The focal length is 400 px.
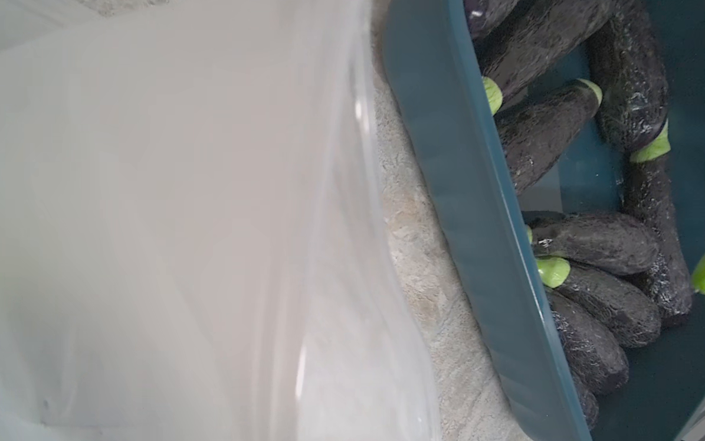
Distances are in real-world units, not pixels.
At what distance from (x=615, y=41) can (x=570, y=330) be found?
0.203 meters

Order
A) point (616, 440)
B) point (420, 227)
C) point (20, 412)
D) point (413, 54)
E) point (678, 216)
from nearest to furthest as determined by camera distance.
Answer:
1. point (20, 412)
2. point (413, 54)
3. point (420, 227)
4. point (616, 440)
5. point (678, 216)

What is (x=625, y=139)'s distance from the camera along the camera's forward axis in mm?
368

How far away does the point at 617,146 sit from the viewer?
37.5cm

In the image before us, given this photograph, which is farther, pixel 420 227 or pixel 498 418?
pixel 498 418

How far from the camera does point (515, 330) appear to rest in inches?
9.85

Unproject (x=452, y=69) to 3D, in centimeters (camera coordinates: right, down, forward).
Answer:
(4.4, -6.4, 20.1)

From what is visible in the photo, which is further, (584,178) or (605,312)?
(584,178)

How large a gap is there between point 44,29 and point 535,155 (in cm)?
28.2

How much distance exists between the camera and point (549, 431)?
0.270m

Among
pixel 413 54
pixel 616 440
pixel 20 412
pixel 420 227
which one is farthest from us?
pixel 616 440

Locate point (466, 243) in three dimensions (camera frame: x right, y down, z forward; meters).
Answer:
(0.066, 0.015, 0.251)

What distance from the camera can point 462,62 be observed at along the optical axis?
193 mm

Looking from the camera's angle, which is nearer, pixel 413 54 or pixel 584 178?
pixel 413 54

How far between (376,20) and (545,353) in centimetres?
19.8

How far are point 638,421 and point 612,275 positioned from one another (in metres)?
0.102

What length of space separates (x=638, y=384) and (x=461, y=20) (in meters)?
0.305

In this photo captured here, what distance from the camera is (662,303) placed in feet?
1.187

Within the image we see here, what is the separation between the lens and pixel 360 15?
23.3 cm

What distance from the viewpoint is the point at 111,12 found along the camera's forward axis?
16.5cm

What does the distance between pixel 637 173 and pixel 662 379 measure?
0.518ft

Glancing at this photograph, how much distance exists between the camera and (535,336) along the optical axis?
0.233 m

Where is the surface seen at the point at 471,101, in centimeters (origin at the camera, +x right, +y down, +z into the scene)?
(5.2, -4.9, 19.8)
